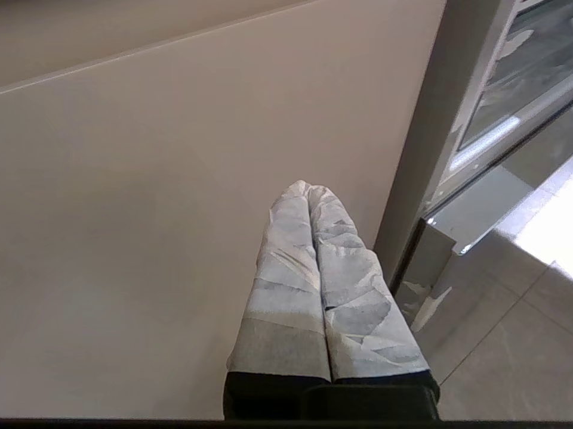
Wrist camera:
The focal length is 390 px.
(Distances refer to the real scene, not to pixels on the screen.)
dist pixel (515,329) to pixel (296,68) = 117 centimetres
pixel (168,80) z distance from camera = 20 centimetres
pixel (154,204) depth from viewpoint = 23 centimetres
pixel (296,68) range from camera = 25 centimetres
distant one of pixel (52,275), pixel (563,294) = Pixel (563,294)
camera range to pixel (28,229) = 19 centimetres
